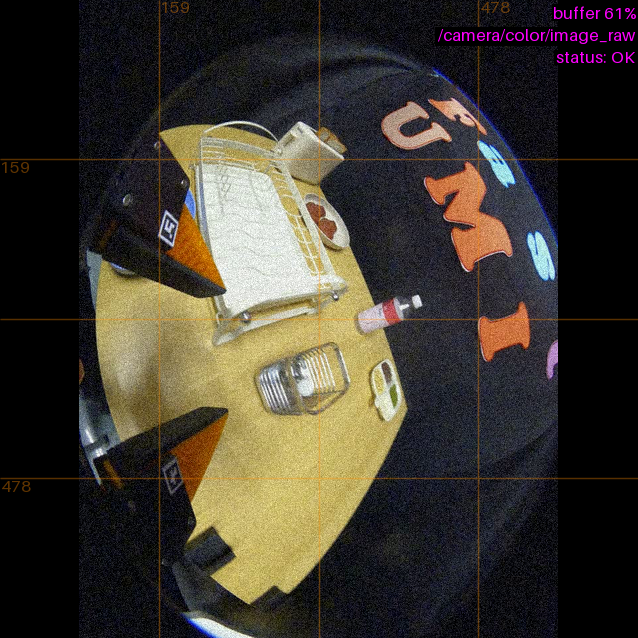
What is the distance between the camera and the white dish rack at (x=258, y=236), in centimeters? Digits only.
38.0
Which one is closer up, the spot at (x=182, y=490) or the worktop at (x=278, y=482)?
spot at (x=182, y=490)
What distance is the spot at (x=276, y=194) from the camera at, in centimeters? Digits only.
47.2
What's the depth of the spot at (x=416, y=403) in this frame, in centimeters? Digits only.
69.1
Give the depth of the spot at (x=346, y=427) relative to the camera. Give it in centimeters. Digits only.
39.0
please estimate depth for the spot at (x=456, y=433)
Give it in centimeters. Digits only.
55.6
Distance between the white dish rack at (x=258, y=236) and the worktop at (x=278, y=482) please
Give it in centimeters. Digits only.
41.3
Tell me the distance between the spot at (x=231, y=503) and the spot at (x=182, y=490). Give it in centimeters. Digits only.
18.2
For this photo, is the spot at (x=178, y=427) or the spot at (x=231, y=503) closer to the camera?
spot at (x=178, y=427)
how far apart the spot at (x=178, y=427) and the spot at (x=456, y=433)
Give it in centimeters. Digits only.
88.7
